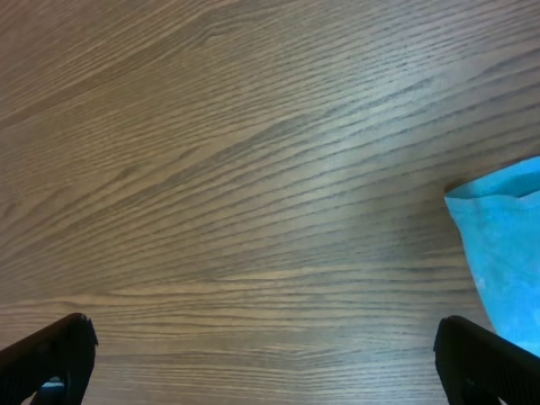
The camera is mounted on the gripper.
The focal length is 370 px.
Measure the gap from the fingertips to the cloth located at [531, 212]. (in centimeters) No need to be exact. 21
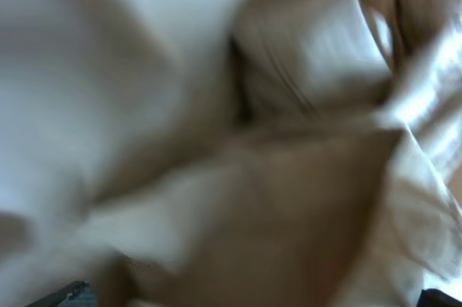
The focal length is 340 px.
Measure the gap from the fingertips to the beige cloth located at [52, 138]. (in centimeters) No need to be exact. 8
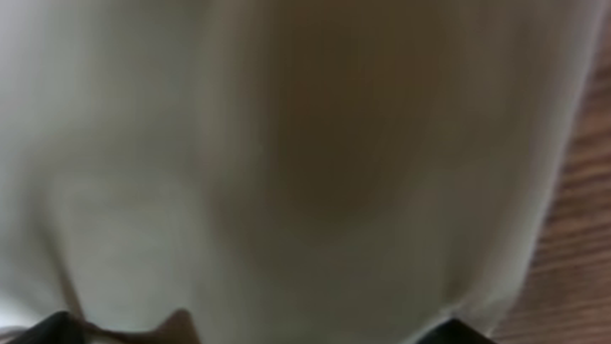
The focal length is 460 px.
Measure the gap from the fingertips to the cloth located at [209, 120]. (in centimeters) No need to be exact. 5
